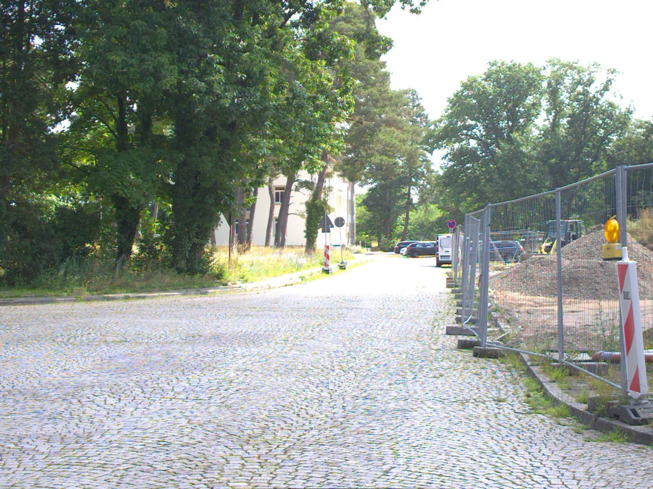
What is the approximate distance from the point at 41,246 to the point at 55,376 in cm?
2756

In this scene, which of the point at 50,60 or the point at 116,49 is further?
the point at 50,60

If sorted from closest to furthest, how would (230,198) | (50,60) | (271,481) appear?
(271,481) → (50,60) → (230,198)

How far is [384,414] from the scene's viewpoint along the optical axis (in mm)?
12670

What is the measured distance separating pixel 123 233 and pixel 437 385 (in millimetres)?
31576

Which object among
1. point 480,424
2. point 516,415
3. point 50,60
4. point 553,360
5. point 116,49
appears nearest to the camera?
point 480,424

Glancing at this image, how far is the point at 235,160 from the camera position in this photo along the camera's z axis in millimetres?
48185

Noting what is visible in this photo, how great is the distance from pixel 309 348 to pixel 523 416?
7778mm

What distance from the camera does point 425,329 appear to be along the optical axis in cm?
2526

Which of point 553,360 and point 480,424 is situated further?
point 553,360

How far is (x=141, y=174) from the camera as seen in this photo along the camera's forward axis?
4324 centimetres

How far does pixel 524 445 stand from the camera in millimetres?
10678

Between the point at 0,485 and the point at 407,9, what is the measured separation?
39.5 metres

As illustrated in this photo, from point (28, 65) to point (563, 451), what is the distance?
37760 millimetres

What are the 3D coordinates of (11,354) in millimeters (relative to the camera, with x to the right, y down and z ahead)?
(-4225, 1467, 18768)

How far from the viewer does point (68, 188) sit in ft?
167

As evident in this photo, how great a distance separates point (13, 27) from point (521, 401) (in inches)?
1273

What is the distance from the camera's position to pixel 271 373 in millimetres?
16443

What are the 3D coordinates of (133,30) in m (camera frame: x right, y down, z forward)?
(-5.57, -6.13, 40.29)

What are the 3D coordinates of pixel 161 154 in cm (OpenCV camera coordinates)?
(-523, -286, 4451)

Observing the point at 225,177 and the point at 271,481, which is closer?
the point at 271,481

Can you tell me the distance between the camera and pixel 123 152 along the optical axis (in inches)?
1788

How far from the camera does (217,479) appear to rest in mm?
9055
